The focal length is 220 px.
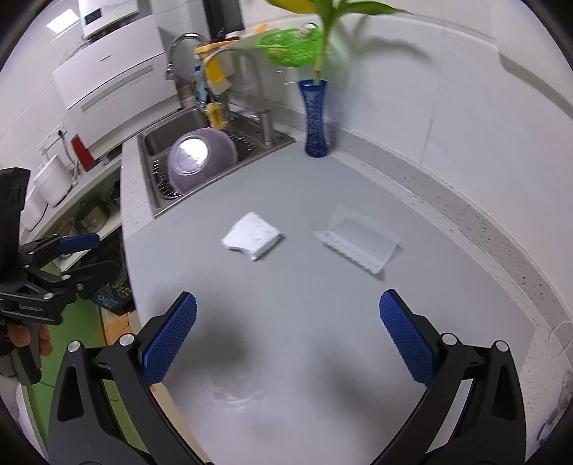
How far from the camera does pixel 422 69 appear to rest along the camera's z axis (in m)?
0.221

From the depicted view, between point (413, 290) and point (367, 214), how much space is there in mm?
155

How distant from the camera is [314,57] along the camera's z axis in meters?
0.323

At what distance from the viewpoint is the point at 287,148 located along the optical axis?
1.726 ft

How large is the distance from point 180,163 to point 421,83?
0.546 metres

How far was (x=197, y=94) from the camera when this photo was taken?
3.143ft

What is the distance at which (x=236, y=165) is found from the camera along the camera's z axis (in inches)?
19.36

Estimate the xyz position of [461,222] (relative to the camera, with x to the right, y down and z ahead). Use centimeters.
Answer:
(31.7, -1.6, 30.6)

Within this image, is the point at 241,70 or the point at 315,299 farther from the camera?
the point at 241,70

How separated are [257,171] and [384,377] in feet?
1.487

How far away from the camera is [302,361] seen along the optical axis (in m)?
0.236

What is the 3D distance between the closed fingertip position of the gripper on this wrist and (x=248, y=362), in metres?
0.177

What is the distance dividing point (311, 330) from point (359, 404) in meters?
0.118

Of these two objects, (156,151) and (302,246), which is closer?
(302,246)

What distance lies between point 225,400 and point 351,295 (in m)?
0.219

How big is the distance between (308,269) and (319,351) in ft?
0.391

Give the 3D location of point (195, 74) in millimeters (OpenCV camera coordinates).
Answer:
(-456, -790, 826)

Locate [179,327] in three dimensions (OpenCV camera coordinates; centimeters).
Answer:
(-5.0, 4.5, 8.7)

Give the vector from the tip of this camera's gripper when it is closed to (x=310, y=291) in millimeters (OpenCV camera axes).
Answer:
(32, 46, 165)

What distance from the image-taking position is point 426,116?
27.3cm

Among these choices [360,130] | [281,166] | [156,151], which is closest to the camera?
[360,130]

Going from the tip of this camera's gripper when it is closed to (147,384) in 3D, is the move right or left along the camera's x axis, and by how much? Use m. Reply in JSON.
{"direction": "left", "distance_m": 0.052}

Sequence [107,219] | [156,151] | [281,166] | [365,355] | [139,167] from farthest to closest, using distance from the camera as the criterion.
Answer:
1. [107,219]
2. [156,151]
3. [139,167]
4. [281,166]
5. [365,355]

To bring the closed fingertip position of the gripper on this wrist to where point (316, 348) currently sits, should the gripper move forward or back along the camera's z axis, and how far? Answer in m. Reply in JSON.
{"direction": "forward", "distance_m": 0.115}

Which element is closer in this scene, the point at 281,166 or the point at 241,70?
the point at 281,166

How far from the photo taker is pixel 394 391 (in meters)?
0.192

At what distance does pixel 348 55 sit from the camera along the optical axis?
1.019 ft
